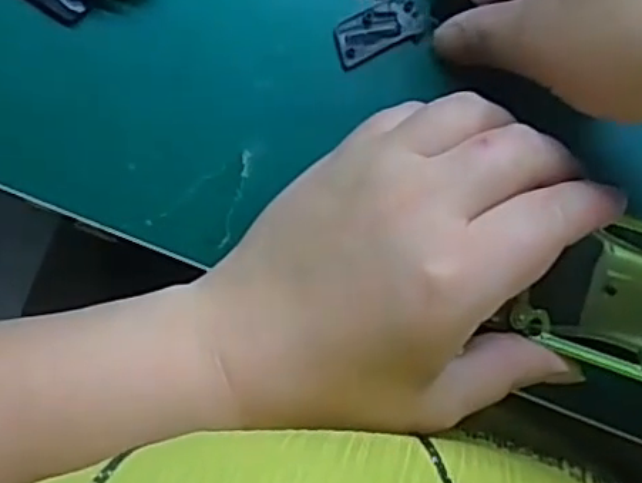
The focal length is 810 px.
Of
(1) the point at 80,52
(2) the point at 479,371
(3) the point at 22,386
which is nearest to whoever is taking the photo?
(3) the point at 22,386

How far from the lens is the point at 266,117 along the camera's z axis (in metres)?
0.301

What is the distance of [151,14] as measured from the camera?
298 millimetres

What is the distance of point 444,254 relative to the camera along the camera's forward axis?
0.232 m

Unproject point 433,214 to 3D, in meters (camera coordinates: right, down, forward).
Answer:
(0.033, -0.008, 0.238)

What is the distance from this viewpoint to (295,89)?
0.303 m

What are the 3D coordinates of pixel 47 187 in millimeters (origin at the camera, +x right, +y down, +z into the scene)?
(-99, -20, 291)

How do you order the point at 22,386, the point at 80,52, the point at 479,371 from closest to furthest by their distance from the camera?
1. the point at 22,386
2. the point at 479,371
3. the point at 80,52

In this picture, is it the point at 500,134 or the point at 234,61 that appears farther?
the point at 234,61

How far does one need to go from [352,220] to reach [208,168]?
0.075m

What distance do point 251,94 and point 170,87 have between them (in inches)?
1.19

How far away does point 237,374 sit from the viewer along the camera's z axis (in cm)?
24.7

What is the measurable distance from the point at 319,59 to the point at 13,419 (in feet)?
0.539

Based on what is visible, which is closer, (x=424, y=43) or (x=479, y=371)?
(x=479, y=371)

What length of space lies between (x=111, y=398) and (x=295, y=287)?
0.064 metres

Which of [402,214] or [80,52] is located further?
[80,52]

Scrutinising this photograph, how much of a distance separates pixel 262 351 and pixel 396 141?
78 millimetres

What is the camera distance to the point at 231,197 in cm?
29.8

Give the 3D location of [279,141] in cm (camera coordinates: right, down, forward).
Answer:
(-1.5, -3.7, 30.1)

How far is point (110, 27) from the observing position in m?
0.295

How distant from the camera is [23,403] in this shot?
23.7cm

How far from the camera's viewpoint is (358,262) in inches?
9.45
